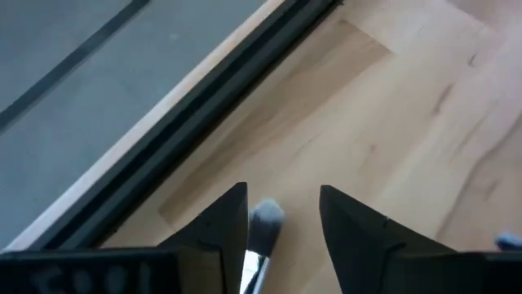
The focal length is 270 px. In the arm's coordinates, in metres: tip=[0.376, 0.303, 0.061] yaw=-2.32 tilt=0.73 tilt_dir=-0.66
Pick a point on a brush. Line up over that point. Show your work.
Brush: pixel (267, 215)
Where the gripper would land: (287, 210)
Gap right in the picture: about -0.011 m
Gap up in the picture: about -0.002 m
Picture right, in the arm's axes = (cos(yaw), sin(yaw)) = (cos(-2.32), sin(-2.32)) = (-0.681, -0.732)
Picture up, in the arm's axes = (-sin(yaw), cos(yaw)) = (0.732, -0.681)
Move = gap right * picture right + gap up * picture up = -0.011 * (-0.681, -0.732) + (-0.002) * (0.732, -0.681) = (0.006, 0.009) m
Goal = tip + move = (0.376, 0.303) + (0.006, 0.009) = (0.382, 0.312) m
Length of the move = sqrt(0.006^2 + 0.009^2) = 0.011 m
Lined up before moving (within 0.02 m)? 0.011 < 0.02, so yes
